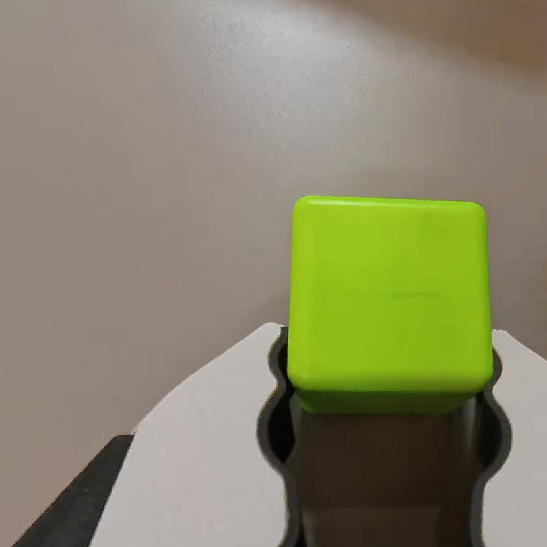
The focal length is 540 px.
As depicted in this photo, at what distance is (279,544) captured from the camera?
6.9cm

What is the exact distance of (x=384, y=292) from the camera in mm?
109

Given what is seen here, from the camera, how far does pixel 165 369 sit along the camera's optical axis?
15.2 centimetres

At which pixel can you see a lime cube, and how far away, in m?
(389, 298), 0.108 m

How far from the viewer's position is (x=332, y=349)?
0.106m

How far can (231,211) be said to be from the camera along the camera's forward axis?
0.550 feet

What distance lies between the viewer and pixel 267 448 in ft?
0.291

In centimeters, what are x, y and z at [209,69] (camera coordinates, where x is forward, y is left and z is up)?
(18.6, 1.6, 5.8)

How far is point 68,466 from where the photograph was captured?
5.71 inches

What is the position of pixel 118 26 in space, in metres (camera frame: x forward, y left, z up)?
(0.194, 0.042, 0.070)

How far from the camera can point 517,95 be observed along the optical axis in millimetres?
173

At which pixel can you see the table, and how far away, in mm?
(28, 77), 190 mm
